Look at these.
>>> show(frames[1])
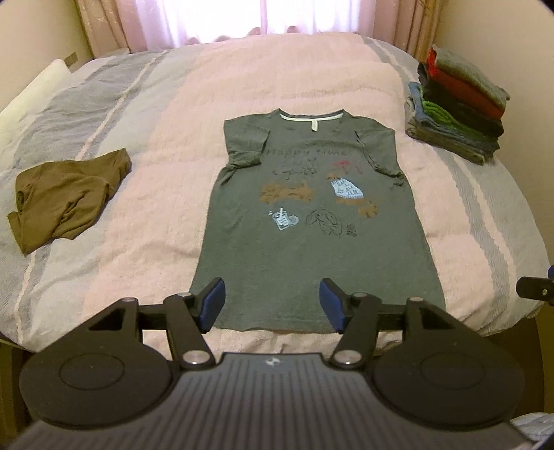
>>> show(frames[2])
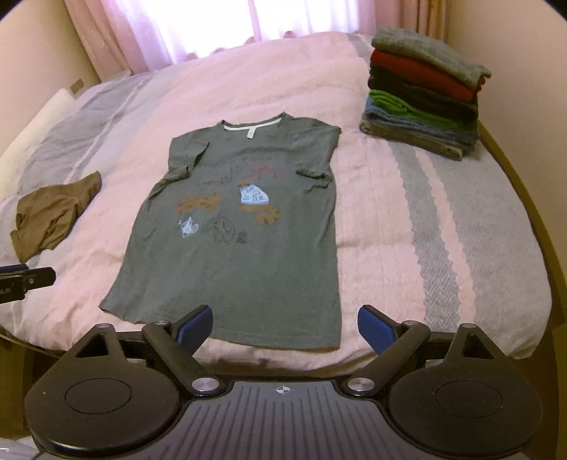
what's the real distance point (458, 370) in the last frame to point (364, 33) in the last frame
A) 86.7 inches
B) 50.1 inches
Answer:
A
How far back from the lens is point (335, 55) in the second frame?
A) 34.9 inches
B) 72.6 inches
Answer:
A
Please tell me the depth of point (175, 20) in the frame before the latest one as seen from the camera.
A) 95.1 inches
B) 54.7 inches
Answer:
B
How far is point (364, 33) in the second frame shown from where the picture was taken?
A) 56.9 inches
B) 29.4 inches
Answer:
A
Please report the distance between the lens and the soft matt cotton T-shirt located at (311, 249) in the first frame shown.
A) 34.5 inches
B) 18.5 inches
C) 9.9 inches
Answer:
B
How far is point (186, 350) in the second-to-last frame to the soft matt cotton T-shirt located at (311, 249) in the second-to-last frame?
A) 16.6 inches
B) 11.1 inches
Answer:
A
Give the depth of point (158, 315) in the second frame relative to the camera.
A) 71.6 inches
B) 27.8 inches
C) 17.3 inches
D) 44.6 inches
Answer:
C
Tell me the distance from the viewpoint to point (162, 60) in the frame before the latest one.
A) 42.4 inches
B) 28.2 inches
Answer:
A
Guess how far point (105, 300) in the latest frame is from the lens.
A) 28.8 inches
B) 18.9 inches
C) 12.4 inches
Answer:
B
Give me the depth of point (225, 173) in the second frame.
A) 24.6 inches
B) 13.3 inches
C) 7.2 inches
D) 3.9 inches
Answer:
A
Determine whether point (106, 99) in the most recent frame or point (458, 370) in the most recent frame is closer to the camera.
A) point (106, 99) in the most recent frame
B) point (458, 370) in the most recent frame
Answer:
B
